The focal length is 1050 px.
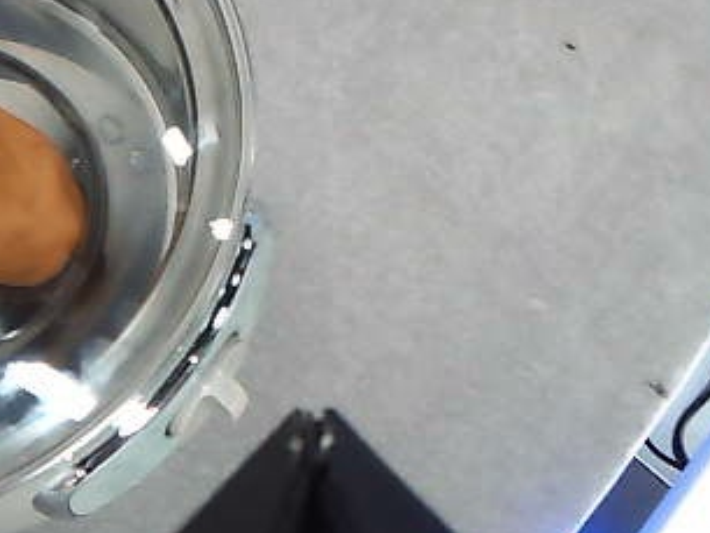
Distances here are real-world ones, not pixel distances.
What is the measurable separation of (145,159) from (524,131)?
0.19 metres

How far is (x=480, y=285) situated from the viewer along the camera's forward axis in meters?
0.47

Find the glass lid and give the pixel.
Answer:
(89, 47)

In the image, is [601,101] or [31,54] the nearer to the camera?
[31,54]

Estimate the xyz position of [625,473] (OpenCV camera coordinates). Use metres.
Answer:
(0.114, 0.088, 0.458)

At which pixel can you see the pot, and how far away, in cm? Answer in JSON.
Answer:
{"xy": [161, 427], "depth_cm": 33.4}

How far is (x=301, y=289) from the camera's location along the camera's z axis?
46.1 cm

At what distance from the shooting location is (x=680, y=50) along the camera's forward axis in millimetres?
515

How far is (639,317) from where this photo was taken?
478 mm

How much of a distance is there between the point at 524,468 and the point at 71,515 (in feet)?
0.65

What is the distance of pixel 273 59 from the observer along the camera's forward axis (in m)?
0.48

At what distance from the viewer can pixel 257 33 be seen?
486 mm

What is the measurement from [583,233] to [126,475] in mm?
239

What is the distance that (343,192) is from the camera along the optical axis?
1.556 ft

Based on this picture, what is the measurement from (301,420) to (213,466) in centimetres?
31.8

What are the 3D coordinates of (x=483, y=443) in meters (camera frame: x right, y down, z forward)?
(0.054, 0.075, 0.454)

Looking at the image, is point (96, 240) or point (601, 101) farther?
point (601, 101)

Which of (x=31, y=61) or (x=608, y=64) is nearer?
(x=31, y=61)

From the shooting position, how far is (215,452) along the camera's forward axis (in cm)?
43.8
